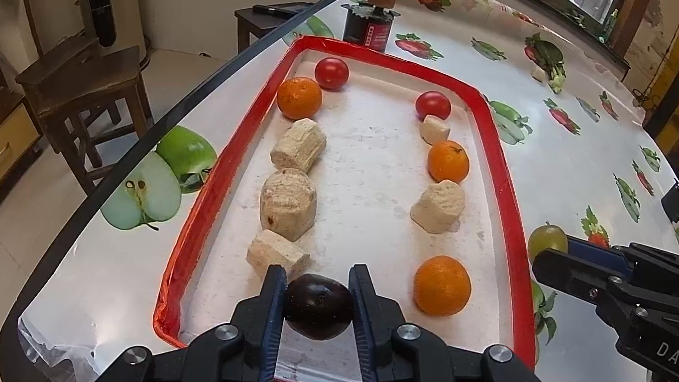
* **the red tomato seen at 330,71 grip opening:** 3.2 cm.
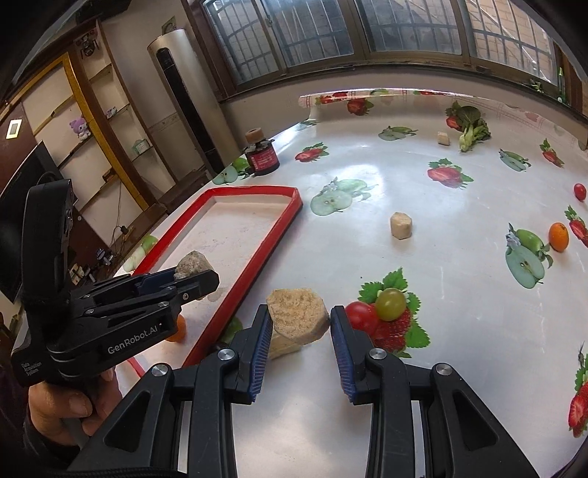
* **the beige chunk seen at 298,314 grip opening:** 2.7 cm.
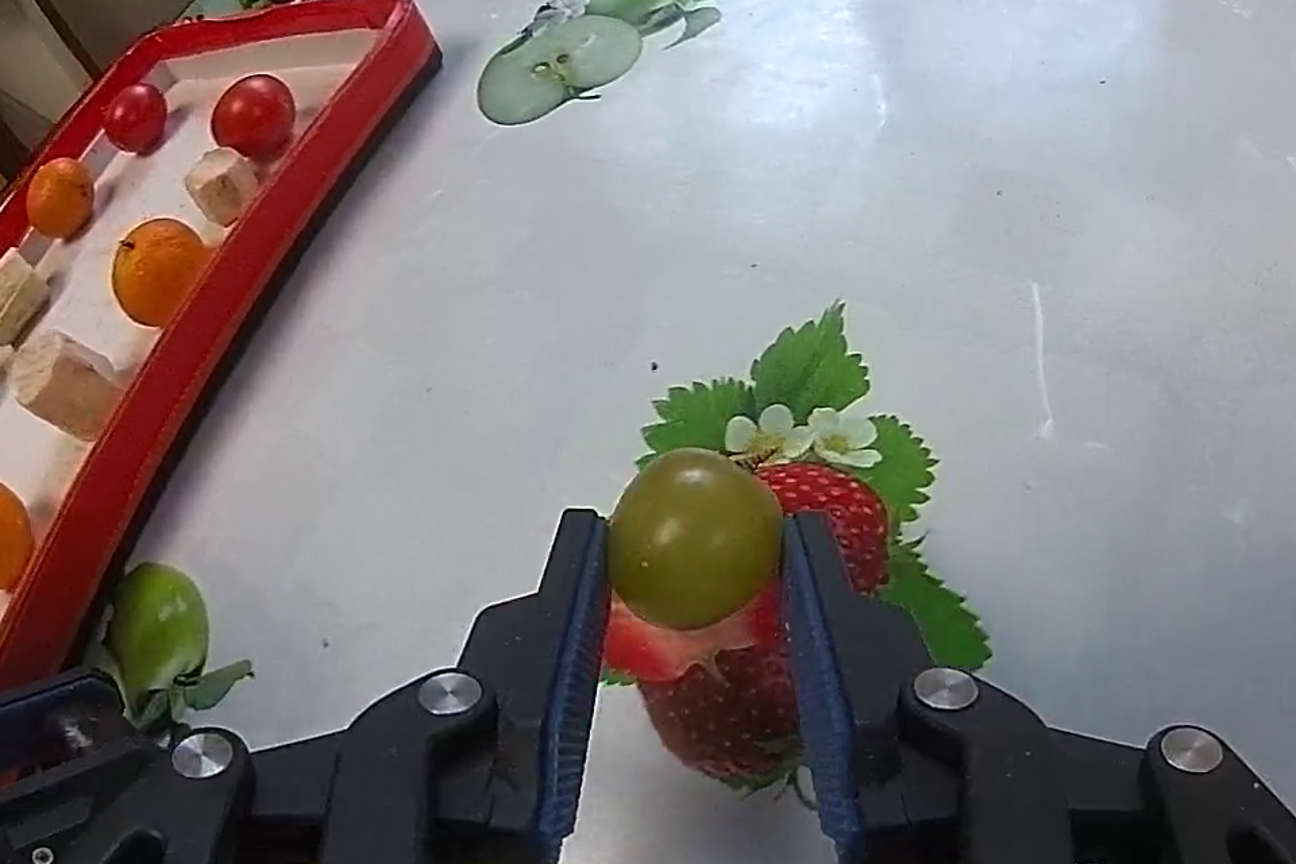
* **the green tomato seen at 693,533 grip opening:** 2.7 cm.
